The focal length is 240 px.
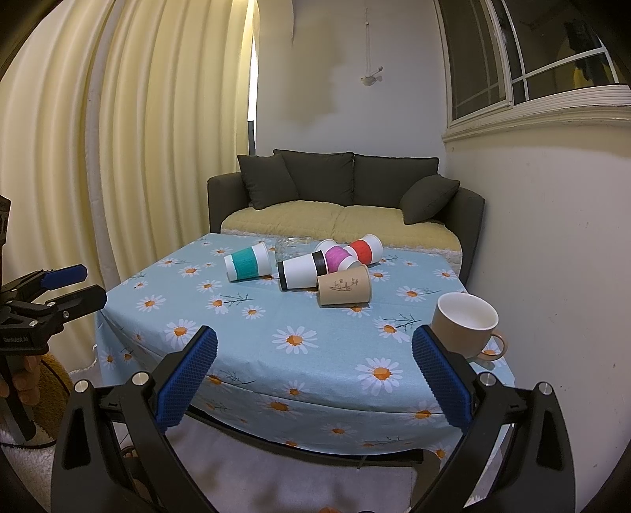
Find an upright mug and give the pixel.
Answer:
[465, 326]

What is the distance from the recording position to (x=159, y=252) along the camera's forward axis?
3.524 feet

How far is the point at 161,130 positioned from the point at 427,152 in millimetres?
1624

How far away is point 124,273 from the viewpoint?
2.784 ft

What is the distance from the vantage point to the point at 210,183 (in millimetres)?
1102

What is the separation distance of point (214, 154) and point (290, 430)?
1.53 metres

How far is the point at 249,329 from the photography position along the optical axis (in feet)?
1.19

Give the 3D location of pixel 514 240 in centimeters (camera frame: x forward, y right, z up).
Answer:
(62.5, 70.3, 7.8)

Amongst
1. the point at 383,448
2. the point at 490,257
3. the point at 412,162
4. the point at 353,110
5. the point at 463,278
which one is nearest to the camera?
the point at 383,448

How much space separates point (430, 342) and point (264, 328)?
311 mm

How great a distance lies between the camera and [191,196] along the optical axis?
4.101ft

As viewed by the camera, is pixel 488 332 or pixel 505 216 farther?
pixel 505 216

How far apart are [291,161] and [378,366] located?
4.659ft

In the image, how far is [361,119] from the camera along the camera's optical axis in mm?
1435

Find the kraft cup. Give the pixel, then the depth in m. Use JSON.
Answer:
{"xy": [344, 290], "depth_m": 0.405}

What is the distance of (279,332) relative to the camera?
35.9 centimetres

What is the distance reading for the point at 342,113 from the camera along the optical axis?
57.10 inches

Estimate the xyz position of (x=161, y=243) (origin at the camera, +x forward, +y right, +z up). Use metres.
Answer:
(1.079, -0.784, 0.098)

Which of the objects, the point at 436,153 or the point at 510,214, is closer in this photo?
the point at 510,214
